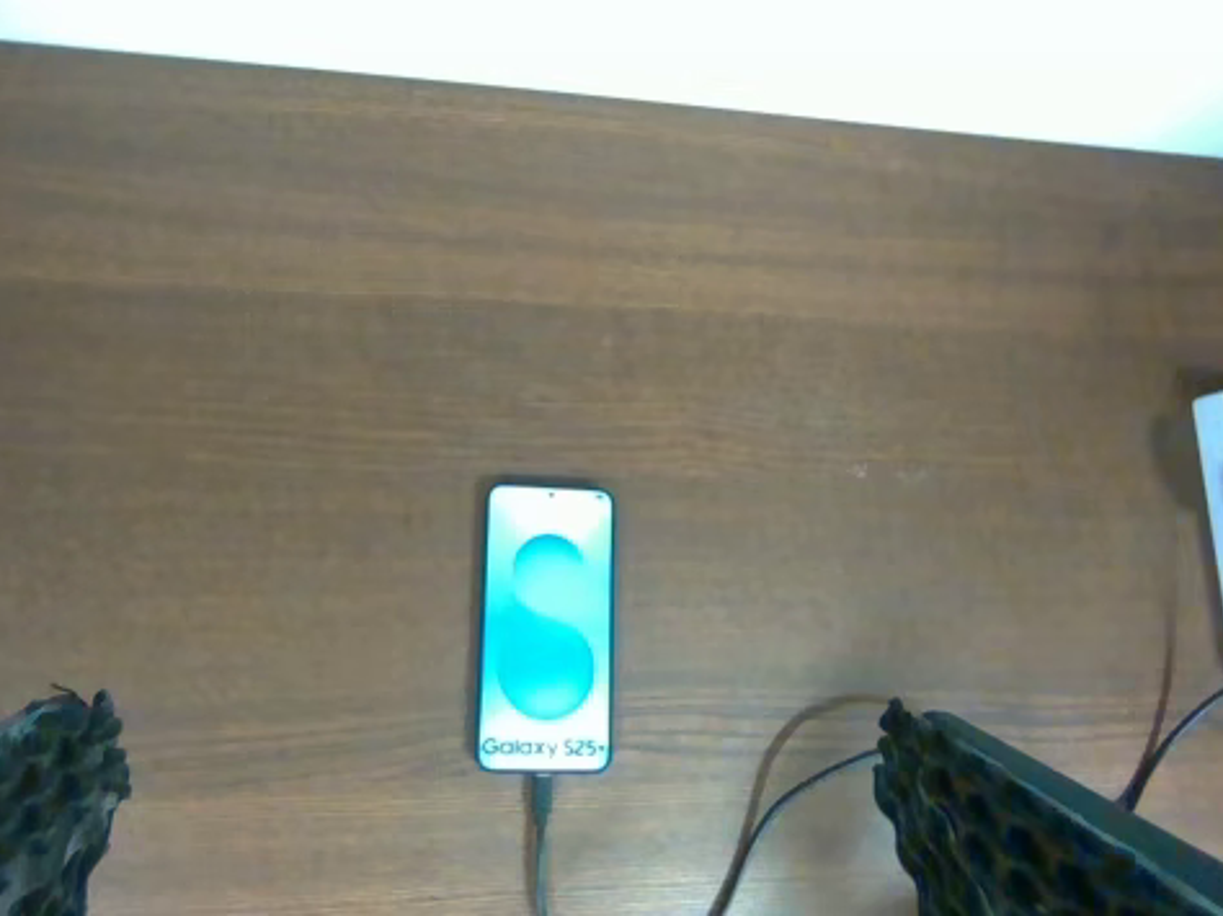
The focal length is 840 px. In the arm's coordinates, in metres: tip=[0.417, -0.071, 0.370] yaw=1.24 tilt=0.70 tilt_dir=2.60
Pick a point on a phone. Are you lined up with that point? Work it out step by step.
Phone: pixel (548, 584)
Where the gripper would land, going straight down: (393, 667)
Error right in the image: about 0.086 m
Error up in the image: about 0.046 m
Image right, in the arm's axes = (cos(yaw), sin(yaw)) = (cos(1.24), sin(1.24)) = (0.325, 0.946)
Image up, in the arm's axes = (-sin(yaw), cos(yaw)) = (-0.946, 0.325)
Move = error right * image right + error up * image up = 0.086 * (0.325, 0.946) + 0.046 * (-0.946, 0.325) = (-0.016, 0.096) m
Target = tip + move = (0.417, -0.071) + (-0.016, 0.096) = (0.401, 0.025) m
Distance to move = sqrt((-0.016)^2 + 0.096^2) = 0.097 m
Lined up (within 0.02 m)? 0.097 >= 0.02, so no
